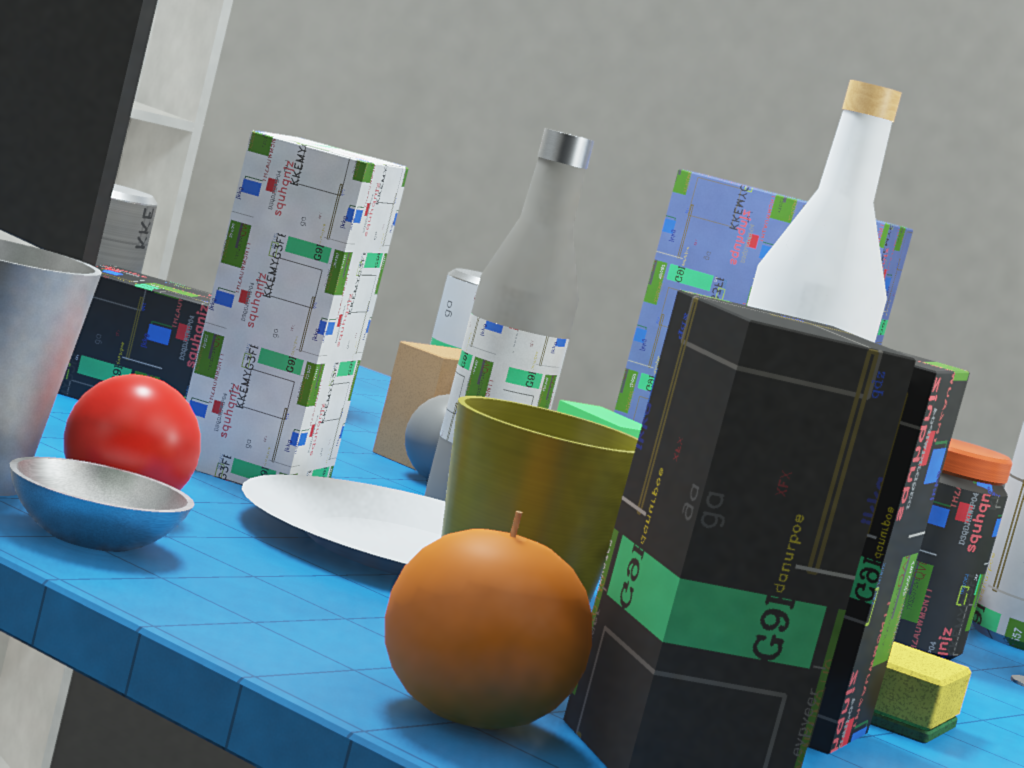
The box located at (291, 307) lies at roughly 124.1 centimeters from the camera.
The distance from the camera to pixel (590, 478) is 98.4 centimeters.
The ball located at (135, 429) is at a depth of 108.4 centimeters.
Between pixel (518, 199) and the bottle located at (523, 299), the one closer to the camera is the bottle located at (523, 299).
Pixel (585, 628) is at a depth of 88.2 centimeters.
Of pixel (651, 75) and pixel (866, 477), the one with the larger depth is pixel (651, 75).
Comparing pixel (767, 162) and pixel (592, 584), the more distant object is pixel (767, 162).
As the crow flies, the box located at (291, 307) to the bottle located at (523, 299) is 14.7 centimeters.
